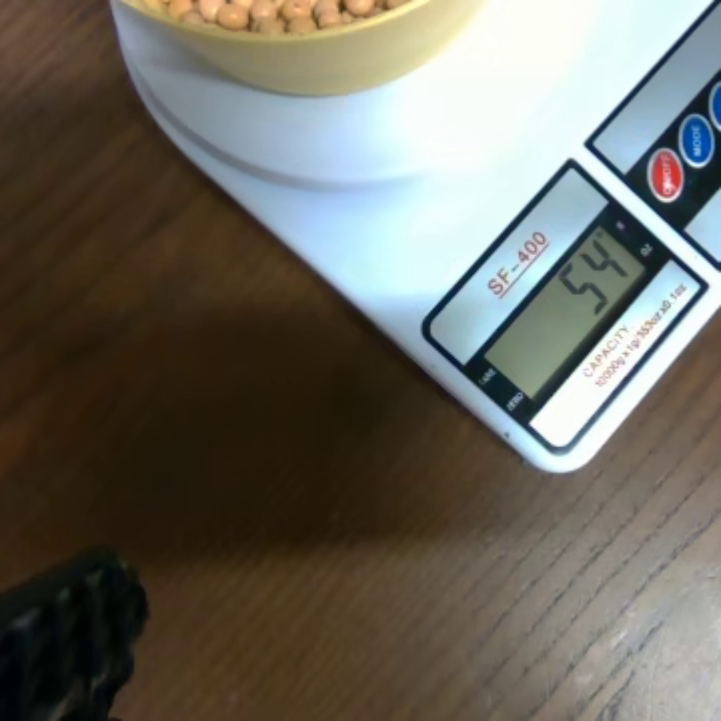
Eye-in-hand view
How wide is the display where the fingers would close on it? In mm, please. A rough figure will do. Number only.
19
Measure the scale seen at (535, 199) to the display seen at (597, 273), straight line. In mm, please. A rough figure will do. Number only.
28
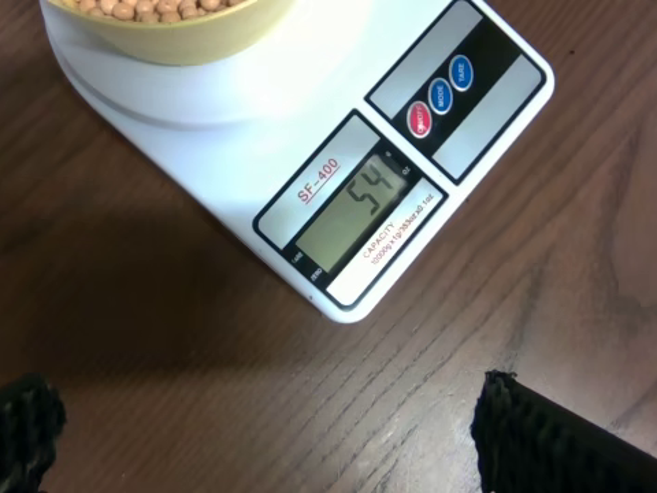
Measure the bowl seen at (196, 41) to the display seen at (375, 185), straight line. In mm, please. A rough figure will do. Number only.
90
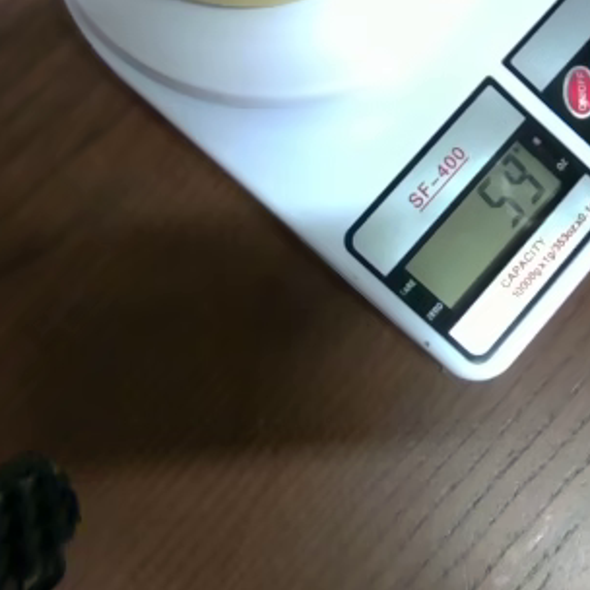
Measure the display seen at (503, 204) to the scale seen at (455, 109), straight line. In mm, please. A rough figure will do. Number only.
32
